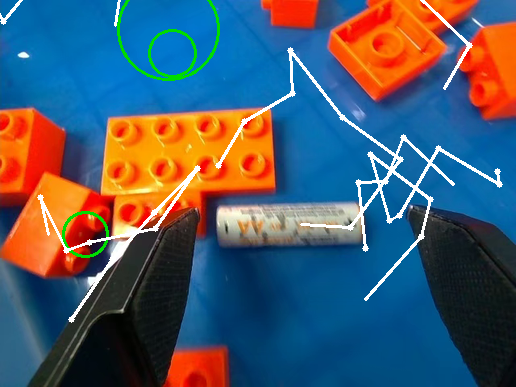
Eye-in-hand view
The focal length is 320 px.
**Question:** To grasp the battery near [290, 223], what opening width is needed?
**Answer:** That'd be about 1.5cm.

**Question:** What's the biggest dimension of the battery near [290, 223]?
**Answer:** My estimate is 5.0cm.

